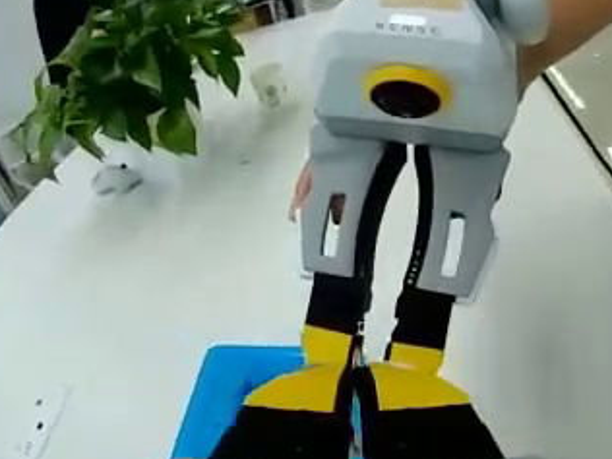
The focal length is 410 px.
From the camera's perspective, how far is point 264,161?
24.43 inches

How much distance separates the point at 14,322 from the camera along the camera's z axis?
0.495 meters

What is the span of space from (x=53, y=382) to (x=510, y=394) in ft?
1.508

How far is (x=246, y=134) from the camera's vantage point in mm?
722

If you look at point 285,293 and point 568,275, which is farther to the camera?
point 285,293

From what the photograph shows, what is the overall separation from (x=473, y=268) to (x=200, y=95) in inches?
39.66

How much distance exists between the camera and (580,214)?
0.339 metres

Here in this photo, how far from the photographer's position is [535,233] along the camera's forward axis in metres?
0.346

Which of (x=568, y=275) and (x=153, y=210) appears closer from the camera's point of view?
(x=568, y=275)

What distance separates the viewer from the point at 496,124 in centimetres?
12.7

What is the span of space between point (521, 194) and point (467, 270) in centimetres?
29.7

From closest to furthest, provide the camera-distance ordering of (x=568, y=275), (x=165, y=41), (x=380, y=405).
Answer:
(x=380, y=405)
(x=568, y=275)
(x=165, y=41)

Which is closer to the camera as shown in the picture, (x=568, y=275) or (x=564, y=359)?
(x=564, y=359)

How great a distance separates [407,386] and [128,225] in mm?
590

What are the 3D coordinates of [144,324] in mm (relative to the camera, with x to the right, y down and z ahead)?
(-180, 108, 421)

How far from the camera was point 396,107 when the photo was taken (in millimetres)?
123

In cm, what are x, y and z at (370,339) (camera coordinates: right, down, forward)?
(5.2, 9.2, 32.7)

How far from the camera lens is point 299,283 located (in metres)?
0.402

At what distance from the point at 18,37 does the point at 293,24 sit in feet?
8.037

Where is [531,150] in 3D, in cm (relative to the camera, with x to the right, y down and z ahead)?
(27.6, -9.3, 44.1)

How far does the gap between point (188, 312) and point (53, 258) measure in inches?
14.12

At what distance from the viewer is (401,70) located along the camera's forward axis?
0.108m

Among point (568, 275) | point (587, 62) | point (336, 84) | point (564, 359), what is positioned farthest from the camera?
point (587, 62)
